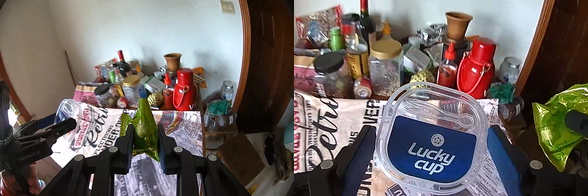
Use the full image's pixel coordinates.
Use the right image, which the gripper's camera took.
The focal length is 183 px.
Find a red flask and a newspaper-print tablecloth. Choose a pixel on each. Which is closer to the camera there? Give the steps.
Red flask: pixel (477, 71), depth ≈ 48.5 cm
Newspaper-print tablecloth: pixel (318, 128), depth ≈ 42.3 cm
Compare the depths: 42.3 < 48.5
Closer: newspaper-print tablecloth
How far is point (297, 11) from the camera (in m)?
0.62
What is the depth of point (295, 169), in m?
0.31
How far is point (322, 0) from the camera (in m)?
0.62
